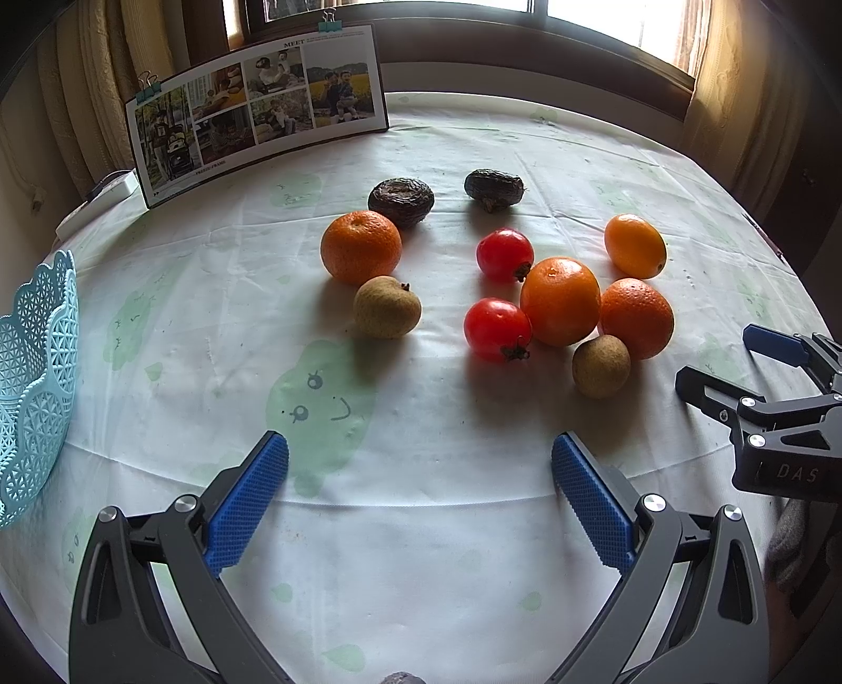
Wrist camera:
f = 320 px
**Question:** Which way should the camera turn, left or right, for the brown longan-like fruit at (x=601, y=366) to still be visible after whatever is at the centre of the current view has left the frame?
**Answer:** right

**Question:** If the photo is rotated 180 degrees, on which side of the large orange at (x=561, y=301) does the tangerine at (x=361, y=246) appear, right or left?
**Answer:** right

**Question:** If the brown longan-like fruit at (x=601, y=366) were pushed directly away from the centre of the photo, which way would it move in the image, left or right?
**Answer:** right

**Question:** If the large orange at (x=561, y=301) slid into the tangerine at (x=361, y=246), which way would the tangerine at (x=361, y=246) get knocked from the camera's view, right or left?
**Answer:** left

